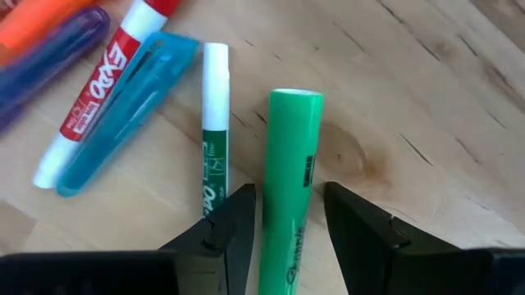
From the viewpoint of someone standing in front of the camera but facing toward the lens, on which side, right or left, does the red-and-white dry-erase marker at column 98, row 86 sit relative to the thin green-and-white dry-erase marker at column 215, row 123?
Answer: right
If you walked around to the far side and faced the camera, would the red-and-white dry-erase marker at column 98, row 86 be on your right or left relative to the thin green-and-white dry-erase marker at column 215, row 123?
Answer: right
